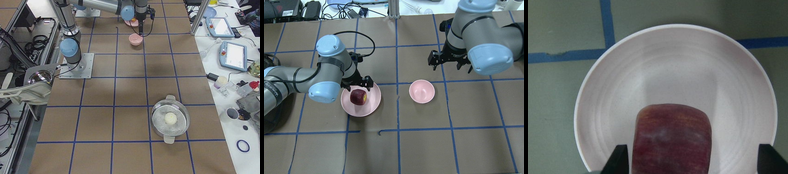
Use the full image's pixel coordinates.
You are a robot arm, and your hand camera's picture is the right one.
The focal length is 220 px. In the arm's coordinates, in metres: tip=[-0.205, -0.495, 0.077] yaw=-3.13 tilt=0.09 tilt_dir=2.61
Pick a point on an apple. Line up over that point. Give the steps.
Apple: at (671, 154)
Going straight down, the gripper lands at: (692, 150)
Error right in the image ≈ -0.016 m
Error up in the image ≈ -0.003 m
Image right, in the arm's axes = (cos(yaw), sin(yaw)) = (cos(-3.13), sin(-3.13)) = (-1.000, -0.012)
Image up, in the arm's axes = (-sin(yaw), cos(yaw)) = (0.012, -1.000)
Move = error right × image right + error up × image up = -0.016 × (-1.000, -0.012) + (-0.003) × (0.012, -1.000) = (0.016, 0.003) m
Goal = tip + move = (-0.205, -0.495) + (0.016, 0.003) = (-0.189, -0.492) m
Length of the move = √(0.016² + 0.003²) = 0.016 m
Lined up to begin with (within 0.02 m)? 0.016 < 0.02, so yes
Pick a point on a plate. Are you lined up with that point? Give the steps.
Plate: at (678, 66)
Going straight down, the gripper lands at: (692, 150)
Error right in the image ≈ -0.005 m
Error up in the image ≈ 0.054 m
Image right, in the arm's axes = (cos(yaw), sin(yaw)) = (cos(-3.13), sin(-3.13)) = (-1.000, -0.012)
Image up, in the arm's axes = (-sin(yaw), cos(yaw)) = (0.012, -1.000)
Move = error right × image right + error up × image up = -0.005 × (-1.000, -0.012) + 0.054 × (0.012, -1.000) = (0.006, -0.054) m
Goal = tip + move = (-0.205, -0.495) + (0.006, -0.054) = (-0.199, -0.549) m
Length of the move = √(0.006² + (-0.054)²) = 0.054 m
Lined up (within 0.02 m)? 0.054 ≥ 0.02, so no
